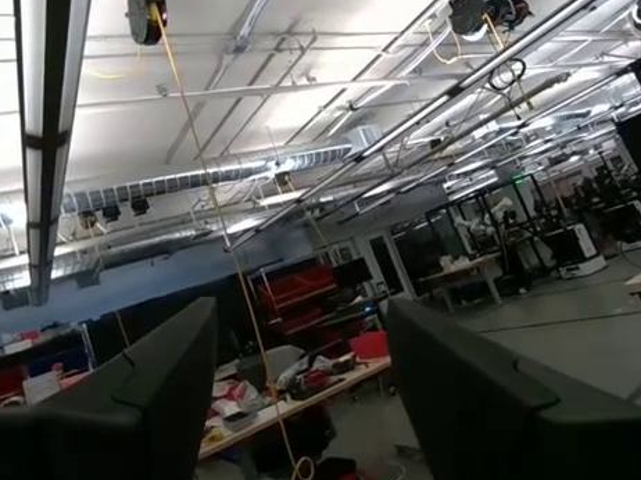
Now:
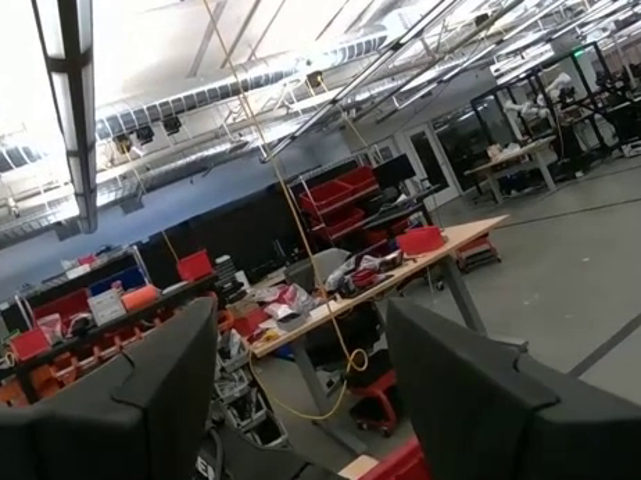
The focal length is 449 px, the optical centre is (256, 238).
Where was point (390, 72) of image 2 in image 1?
[353, 180]
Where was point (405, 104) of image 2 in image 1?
[366, 210]
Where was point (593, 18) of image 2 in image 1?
[529, 153]
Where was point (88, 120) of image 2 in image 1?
[55, 195]
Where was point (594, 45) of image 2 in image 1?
[531, 176]
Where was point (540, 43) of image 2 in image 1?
[486, 169]
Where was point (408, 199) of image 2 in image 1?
[365, 300]
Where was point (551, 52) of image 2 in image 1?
[495, 177]
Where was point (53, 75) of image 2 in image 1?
[27, 150]
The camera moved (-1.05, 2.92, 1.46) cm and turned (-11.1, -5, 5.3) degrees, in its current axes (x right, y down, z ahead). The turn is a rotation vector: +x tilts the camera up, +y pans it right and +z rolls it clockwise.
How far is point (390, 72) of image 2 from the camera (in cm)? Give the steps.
In image 1: (353, 180)
Lens distortion: small
Without the rotation = (353, 180) rotated by (11.1, 5, -5.3) degrees = (390, 74)
Parallax in y = 74 - 72 = 2 px, too small to triangulate
Estimated depth: about 526.9 cm
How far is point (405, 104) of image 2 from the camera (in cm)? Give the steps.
In image 1: (366, 210)
Lens distortion: small
Without the rotation = (366, 210) rotated by (11.1, 5, -5.3) degrees = (406, 106)
Parallax in y = 106 - 104 = 2 px, too small to triangulate
Estimated depth: about 551.6 cm
